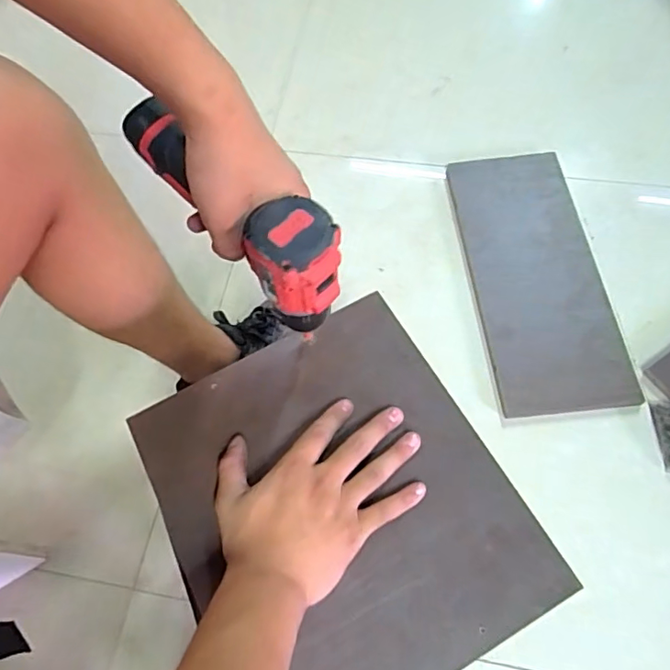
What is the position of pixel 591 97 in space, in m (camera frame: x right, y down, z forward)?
(0.516, -0.478, 1.079)

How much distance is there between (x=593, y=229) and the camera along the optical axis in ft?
3.152

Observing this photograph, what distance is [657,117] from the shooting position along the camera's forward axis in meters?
1.061

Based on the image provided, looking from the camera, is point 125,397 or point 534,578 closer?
point 534,578

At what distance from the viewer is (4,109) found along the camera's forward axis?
38.9cm

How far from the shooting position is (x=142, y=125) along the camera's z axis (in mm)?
391

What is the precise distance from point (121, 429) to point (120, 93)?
0.899 m

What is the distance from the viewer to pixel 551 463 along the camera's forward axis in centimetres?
77.6

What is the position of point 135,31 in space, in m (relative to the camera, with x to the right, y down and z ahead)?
(-0.107, -0.162, 0.287)

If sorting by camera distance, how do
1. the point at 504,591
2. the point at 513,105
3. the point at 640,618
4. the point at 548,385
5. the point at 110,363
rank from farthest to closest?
1. the point at 513,105
2. the point at 110,363
3. the point at 548,385
4. the point at 640,618
5. the point at 504,591

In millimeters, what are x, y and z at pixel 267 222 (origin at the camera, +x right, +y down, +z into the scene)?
(-45, -74, 354)

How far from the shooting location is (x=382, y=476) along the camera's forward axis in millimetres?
429

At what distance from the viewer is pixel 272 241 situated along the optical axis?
0.348m

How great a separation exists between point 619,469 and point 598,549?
0.382 feet

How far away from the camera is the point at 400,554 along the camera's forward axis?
41.9 cm

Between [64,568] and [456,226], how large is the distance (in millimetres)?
804

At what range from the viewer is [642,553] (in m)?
0.714

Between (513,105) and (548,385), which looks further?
(513,105)

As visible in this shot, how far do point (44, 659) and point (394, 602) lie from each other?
1.750 feet

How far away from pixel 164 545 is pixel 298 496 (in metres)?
0.440

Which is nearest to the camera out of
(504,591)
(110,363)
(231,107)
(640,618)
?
(231,107)

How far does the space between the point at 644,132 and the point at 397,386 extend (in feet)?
2.966

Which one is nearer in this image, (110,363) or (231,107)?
(231,107)
